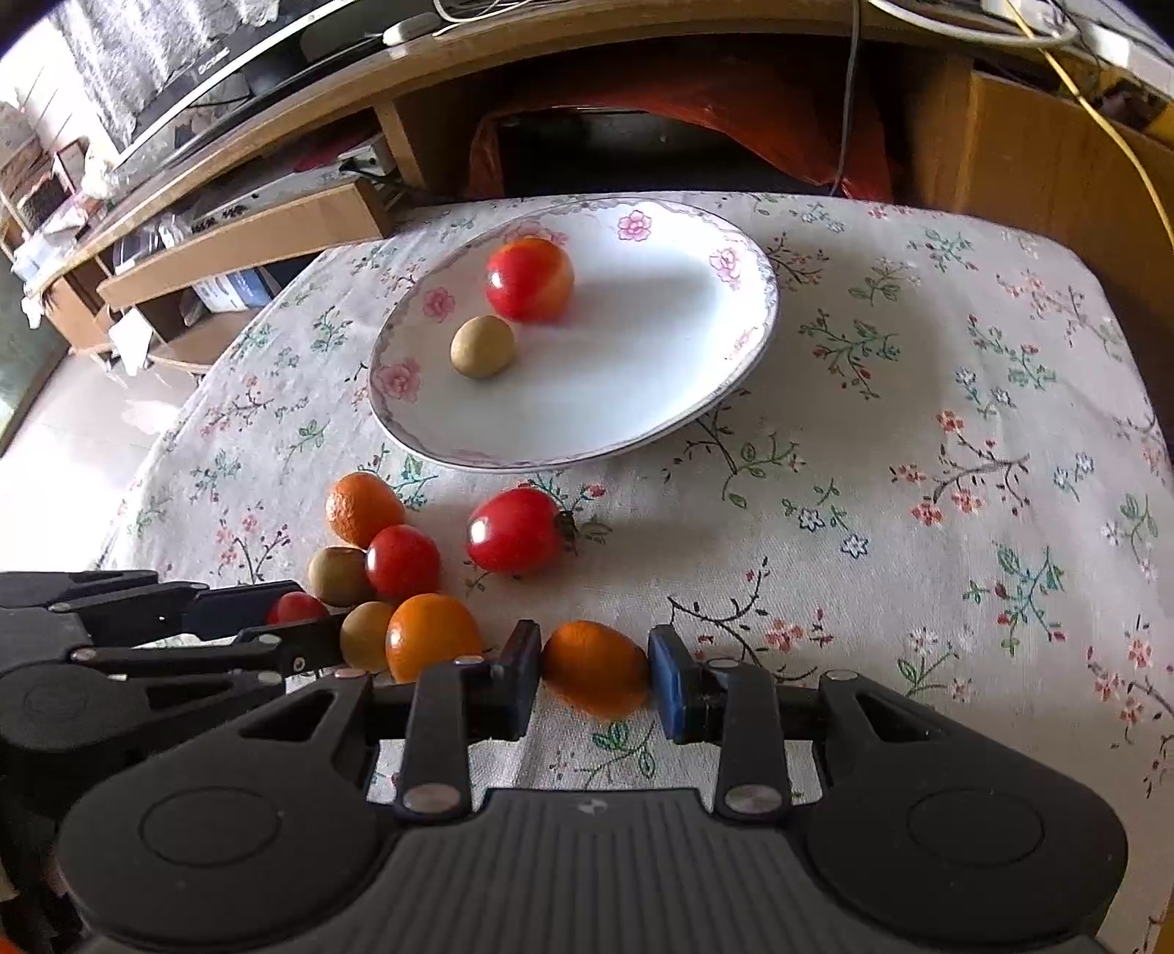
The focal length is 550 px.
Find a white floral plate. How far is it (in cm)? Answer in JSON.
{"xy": [670, 312], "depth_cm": 24.3}
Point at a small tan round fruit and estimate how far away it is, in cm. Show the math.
Location: (483, 343)
Edges: (450, 346), (514, 346)
Size in the image = 514 − 450 = 64 px
True size ≈ 2.9 cm
Distance = focal length × true size / size in the image = 550 × 2.9 / 64 = 24.9 cm
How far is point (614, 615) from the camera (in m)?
0.18
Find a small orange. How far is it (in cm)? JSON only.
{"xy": [360, 505], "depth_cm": 19.9}
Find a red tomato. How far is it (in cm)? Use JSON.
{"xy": [527, 273], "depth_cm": 23.5}
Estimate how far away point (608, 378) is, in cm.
23.1
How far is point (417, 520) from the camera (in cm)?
22.4
